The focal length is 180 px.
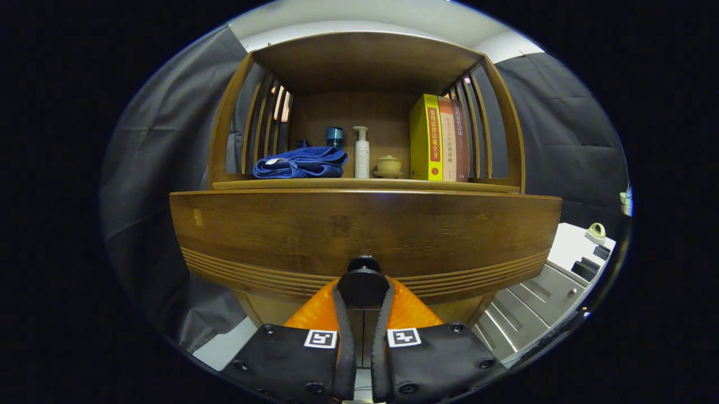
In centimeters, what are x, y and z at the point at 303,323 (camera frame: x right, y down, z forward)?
(-3.2, 7.1, 7.0)

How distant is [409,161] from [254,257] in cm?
68.9

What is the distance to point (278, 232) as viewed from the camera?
0.526 feet

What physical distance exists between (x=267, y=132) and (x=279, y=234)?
51.7 centimetres

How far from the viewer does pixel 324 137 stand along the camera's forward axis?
2.271 feet

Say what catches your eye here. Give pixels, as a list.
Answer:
- dark jar (335, 136)
- blue towel (300, 162)
- small lidded cup (389, 165)
- white pump bottle (362, 152)

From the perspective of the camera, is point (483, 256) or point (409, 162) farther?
point (409, 162)

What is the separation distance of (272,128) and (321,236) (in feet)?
1.911

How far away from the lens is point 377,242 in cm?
15.9

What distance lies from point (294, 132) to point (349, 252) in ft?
2.386

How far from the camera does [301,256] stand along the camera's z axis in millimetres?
161

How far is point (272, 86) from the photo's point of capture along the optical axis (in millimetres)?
425

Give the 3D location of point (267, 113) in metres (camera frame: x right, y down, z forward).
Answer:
(-0.327, -0.353, 0.466)

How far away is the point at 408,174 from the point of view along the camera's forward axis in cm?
72.3

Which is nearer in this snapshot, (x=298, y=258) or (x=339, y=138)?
(x=298, y=258)

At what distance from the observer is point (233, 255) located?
16.3 centimetres

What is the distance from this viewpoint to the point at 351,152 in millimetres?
706
